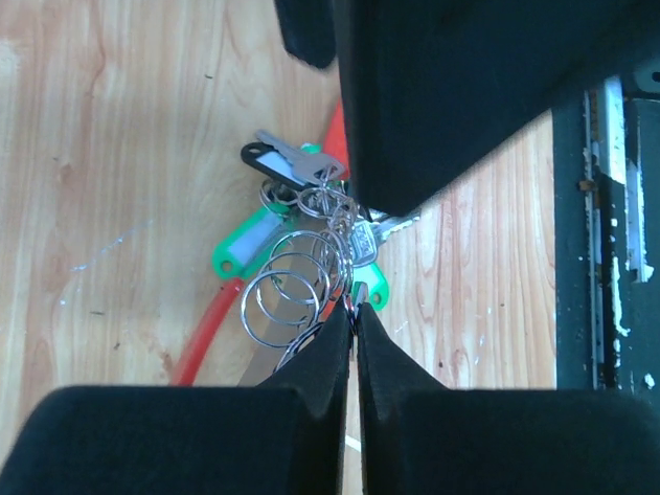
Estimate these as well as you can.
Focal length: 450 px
The picture puts the spot at pixel (91, 38) at a depth of 9.4 in.
The distance from the camera to the spot at pixel (63, 68) is 9.3 in.
Compared with the spot at pixel (536, 93), the spot at pixel (199, 117) is farther from the lens by 7.2 in.
